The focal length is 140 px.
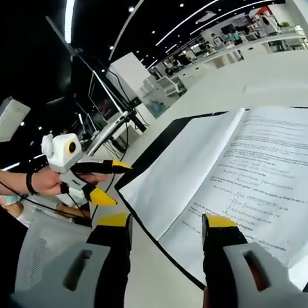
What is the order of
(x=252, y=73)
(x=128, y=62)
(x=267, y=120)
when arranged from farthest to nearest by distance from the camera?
(x=128, y=62) → (x=252, y=73) → (x=267, y=120)

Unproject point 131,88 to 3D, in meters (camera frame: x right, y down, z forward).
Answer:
(-0.769, -2.133, 4.008)

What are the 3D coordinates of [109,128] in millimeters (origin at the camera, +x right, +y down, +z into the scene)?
(-184, -108, 538)

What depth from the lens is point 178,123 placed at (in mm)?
445

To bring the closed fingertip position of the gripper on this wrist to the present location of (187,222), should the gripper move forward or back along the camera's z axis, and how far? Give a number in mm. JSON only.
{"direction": "forward", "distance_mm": 29}

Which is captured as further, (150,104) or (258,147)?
(150,104)

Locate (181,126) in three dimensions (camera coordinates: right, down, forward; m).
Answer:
(0.085, -0.088, 0.414)

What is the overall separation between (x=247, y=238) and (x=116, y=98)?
599mm

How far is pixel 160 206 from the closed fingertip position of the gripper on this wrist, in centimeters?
8.8

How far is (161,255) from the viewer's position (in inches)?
5.68

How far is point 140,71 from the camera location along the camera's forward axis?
13.357ft

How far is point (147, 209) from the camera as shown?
0.744ft

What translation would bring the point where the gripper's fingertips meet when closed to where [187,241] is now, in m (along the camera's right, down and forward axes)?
(0.024, 0.038, 0.008)

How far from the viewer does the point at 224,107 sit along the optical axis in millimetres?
321

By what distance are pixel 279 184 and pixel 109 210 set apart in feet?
1.177

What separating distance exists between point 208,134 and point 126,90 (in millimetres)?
4640

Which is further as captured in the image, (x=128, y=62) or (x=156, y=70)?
(x=156, y=70)

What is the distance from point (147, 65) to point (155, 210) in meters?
5.560

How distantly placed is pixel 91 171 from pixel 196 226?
0.820 ft

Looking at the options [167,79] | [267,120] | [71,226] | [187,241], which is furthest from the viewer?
[167,79]

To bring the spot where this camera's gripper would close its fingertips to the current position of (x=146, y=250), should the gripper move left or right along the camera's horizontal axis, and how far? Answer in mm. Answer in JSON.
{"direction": "left", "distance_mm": 28}

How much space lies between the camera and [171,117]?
21.88 inches

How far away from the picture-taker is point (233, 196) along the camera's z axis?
134 millimetres

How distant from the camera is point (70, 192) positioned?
215 mm

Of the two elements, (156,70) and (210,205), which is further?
(156,70)

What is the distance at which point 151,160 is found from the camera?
0.373m

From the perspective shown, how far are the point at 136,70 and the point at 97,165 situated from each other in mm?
4766
